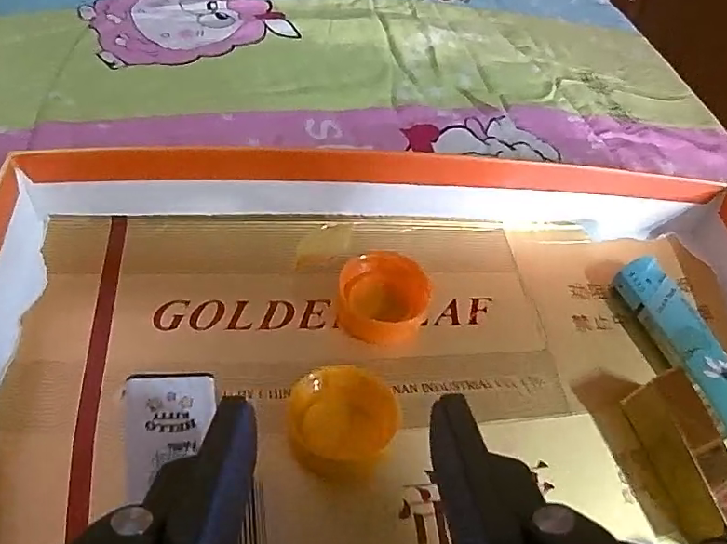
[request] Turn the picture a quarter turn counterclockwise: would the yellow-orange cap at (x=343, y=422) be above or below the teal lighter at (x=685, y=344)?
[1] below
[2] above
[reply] [1]
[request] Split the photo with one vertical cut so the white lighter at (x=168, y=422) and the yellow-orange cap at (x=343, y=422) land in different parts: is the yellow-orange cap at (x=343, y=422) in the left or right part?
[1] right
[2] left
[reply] [1]
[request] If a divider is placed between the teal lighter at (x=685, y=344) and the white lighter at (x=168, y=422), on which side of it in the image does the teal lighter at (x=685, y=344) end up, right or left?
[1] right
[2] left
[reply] [1]
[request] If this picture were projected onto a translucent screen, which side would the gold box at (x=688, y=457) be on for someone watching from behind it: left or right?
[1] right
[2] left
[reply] [2]
